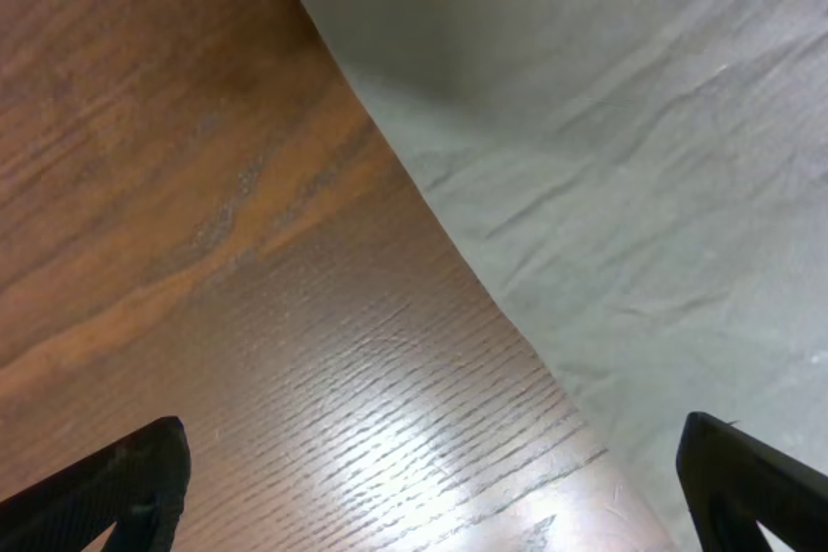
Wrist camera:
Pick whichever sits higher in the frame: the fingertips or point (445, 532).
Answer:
The fingertips.
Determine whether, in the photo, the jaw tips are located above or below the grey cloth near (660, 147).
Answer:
Below.
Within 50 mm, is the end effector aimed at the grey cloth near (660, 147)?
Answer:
no
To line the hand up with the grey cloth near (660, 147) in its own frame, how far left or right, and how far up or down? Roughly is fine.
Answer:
Right 9 cm, up 4 cm.
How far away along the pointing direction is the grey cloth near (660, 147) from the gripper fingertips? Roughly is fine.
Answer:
12 cm.
